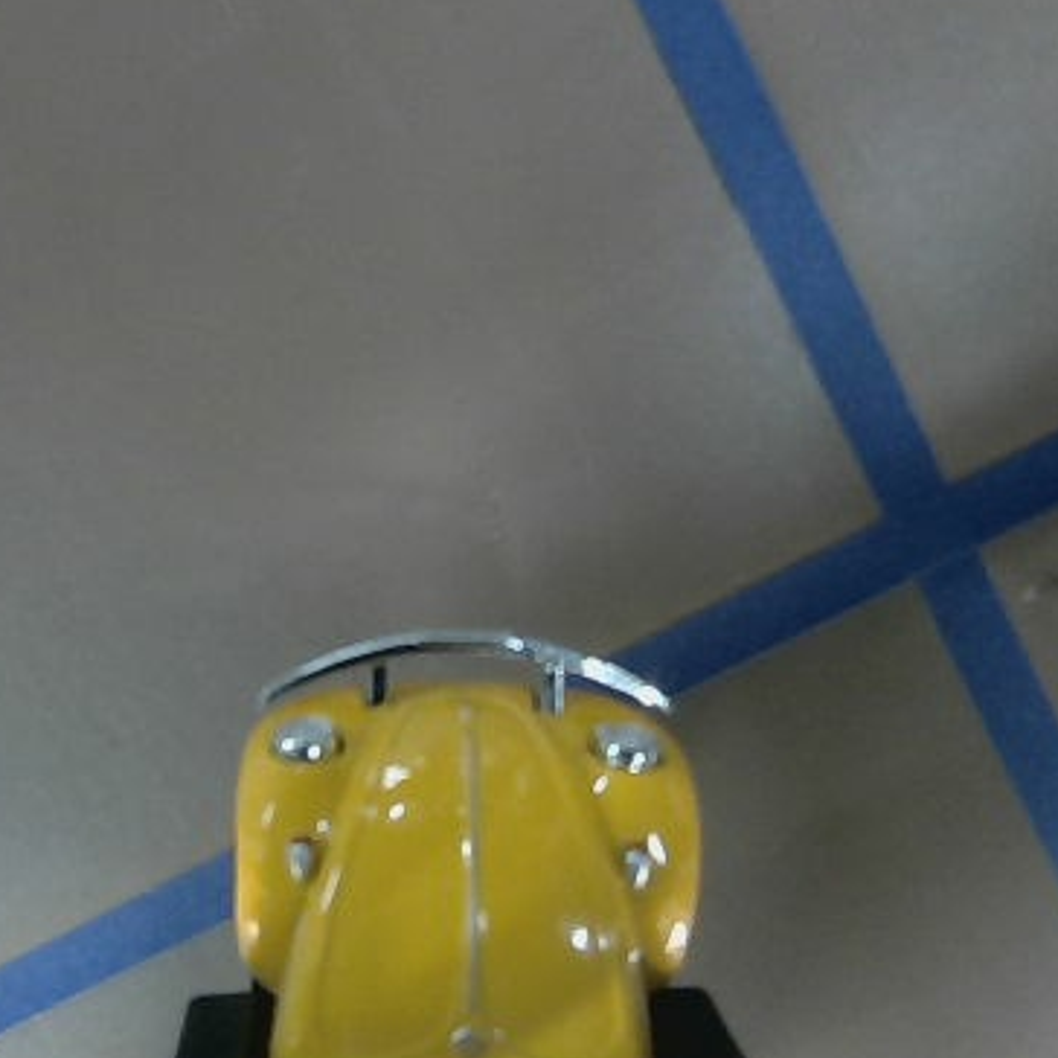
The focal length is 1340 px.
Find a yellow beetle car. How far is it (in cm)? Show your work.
Location: (469, 853)
Endpoints: (245, 960), (681, 960)
Size in the image = 681 - 245 = 436 px
Real size ≈ 4.7 cm
Depth = focal length * real size / size in the image = 1340 * 4.7 / 436 = 14.4 cm
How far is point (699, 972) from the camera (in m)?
0.210
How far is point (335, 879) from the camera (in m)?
0.138
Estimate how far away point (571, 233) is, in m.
0.193
